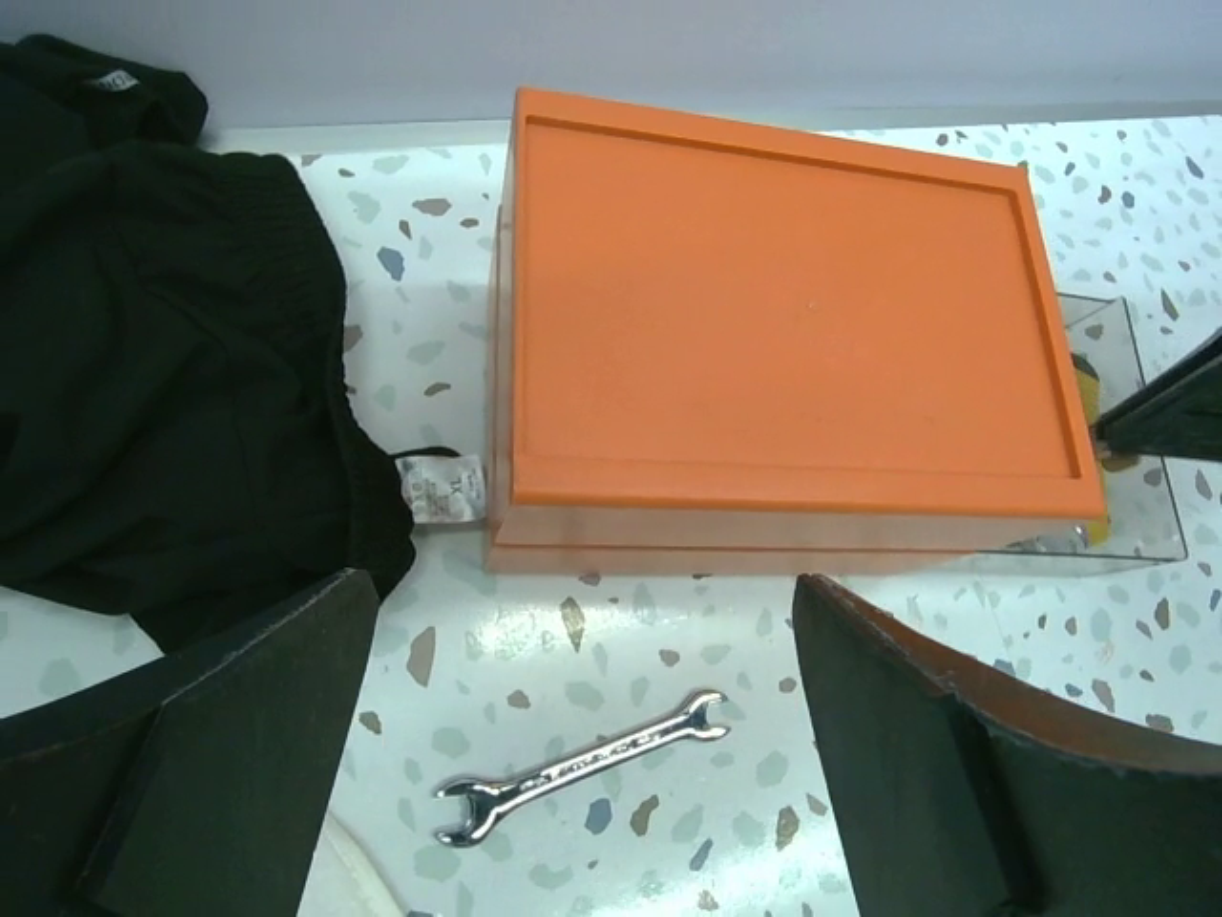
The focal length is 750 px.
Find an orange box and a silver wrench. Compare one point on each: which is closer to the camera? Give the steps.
Orange box: at (783, 352), depth ≈ 27.6 cm
Silver wrench: at (489, 797), depth ≈ 33.7 cm
Comparison: 27.6 < 33.7
Answer: orange box
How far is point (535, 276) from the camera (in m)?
0.26
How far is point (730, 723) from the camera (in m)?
0.38
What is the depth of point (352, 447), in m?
0.32
